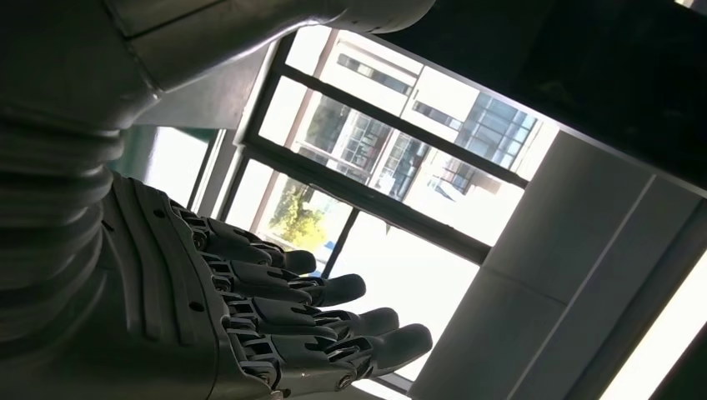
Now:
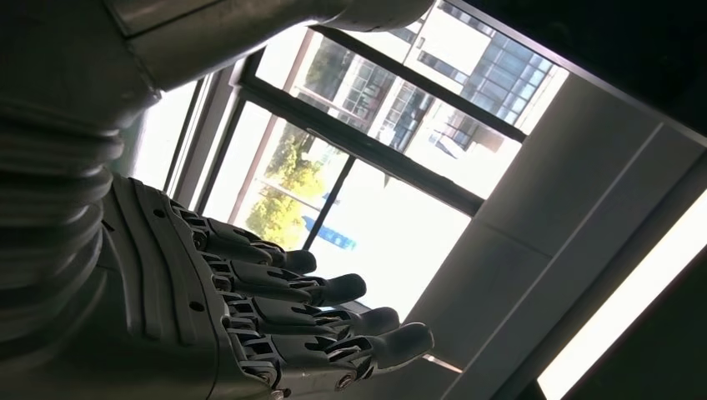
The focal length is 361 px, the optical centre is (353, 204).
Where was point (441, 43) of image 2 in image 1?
[434, 95]
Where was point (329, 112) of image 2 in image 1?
[328, 164]
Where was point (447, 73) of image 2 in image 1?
[441, 121]
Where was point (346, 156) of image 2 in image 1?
[348, 207]
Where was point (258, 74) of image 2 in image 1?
[260, 133]
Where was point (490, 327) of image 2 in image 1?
[508, 378]
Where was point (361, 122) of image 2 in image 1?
[360, 172]
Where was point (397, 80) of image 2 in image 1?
[393, 130]
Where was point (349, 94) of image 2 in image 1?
[348, 144]
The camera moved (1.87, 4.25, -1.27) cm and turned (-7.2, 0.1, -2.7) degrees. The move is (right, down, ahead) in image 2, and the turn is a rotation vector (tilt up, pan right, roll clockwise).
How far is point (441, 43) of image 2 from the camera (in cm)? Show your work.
Same point in image 1: (434, 95)
Lens distortion: small
Without the rotation = (434, 95) rotated by (7.2, -0.1, 2.7) degrees = (444, 48)
Disparity in y = 48 - 43 = 5 px, too small to triangulate
Depth ≈ 276.5 cm
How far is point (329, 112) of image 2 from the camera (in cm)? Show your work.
Same point in image 1: (328, 164)
Lens distortion: small
Without the rotation = (328, 164) rotated by (7.2, -0.1, 2.7) degrees = (330, 116)
Disparity in y = 116 - 112 = 4 px, too small to triangulate
Depth ≈ 299.0 cm
